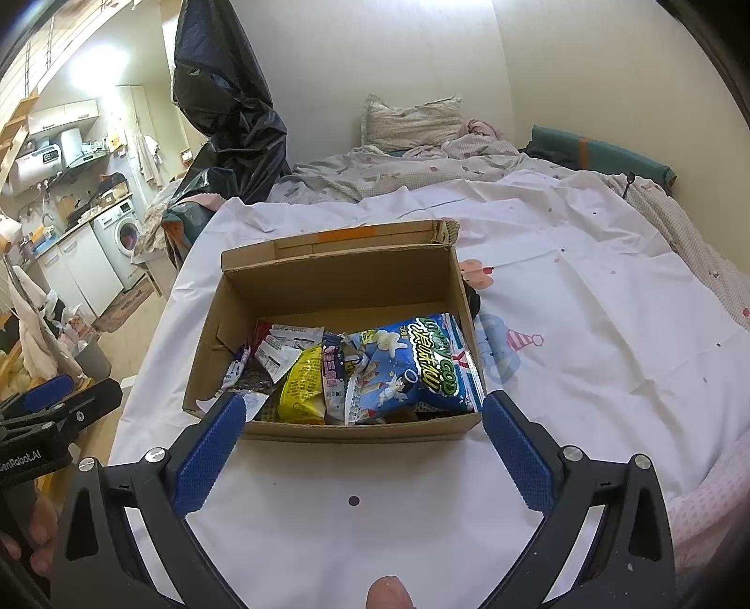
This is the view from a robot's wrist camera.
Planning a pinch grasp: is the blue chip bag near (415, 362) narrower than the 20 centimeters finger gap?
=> Yes.
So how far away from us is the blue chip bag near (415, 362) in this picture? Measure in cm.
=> 21.2
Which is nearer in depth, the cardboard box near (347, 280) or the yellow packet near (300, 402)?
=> yellow packet
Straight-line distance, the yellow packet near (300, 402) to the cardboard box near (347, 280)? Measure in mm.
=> 161
